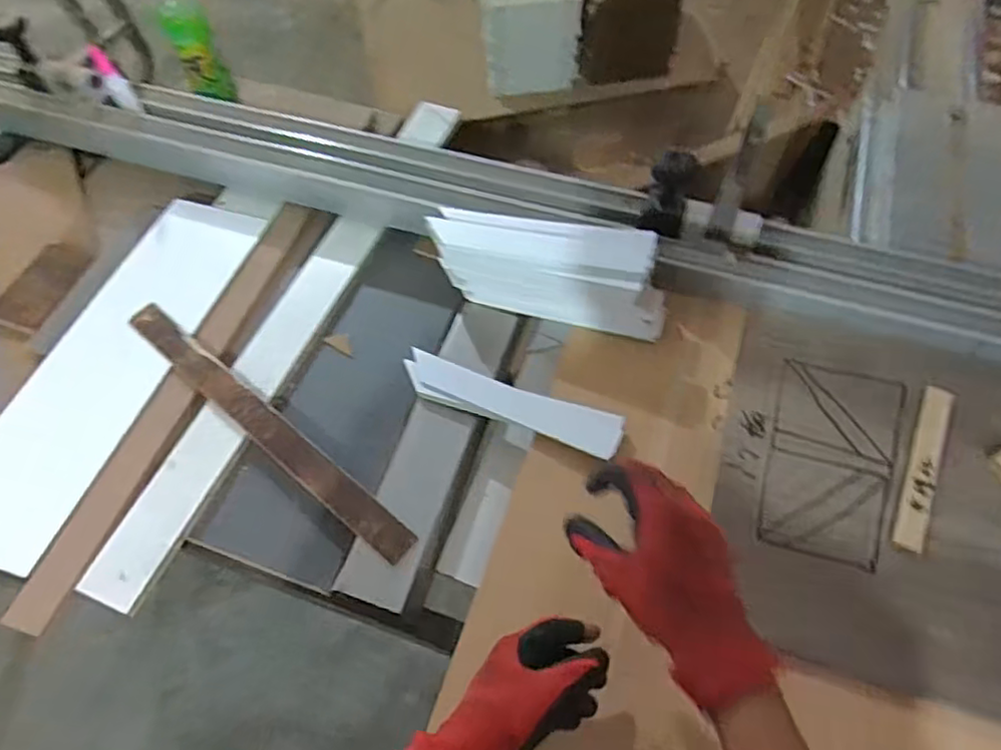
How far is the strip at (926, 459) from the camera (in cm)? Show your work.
Opposite edges: (941, 388), (906, 549)
True size ≈ 15.7 cm
Apparent size = √((941 − 906)² + (549 − 388)²) = 165 px
Focal length ≈ 650 px
Distance from the camera = focal length × true size ÷ apparent size = 650 × 15.7 ÷ 165 = 61.8 cm
